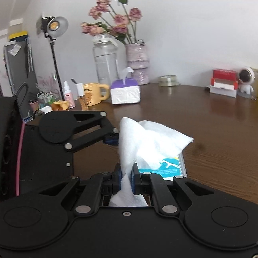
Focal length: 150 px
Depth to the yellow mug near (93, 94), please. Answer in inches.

21.8 inches

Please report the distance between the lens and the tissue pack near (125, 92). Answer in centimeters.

49.1 centimeters

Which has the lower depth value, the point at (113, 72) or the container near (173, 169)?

The container near (173, 169)

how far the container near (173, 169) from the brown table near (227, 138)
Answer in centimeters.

17.5 centimeters

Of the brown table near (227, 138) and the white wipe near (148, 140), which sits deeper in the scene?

The brown table

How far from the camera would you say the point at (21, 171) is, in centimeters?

10.5 centimeters

